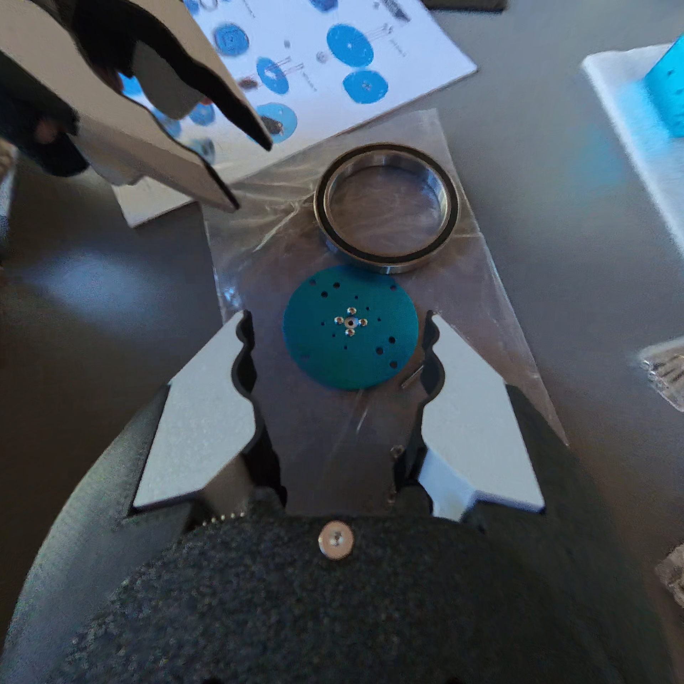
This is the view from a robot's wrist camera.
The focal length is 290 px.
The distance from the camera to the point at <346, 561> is 1.9 inches.
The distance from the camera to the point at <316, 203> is 7.4 inches.
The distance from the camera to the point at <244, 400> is 3.2 inches.
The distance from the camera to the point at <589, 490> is 2.4 inches.
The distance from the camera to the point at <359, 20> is 9.4 inches.
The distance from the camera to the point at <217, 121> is 8.5 inches.
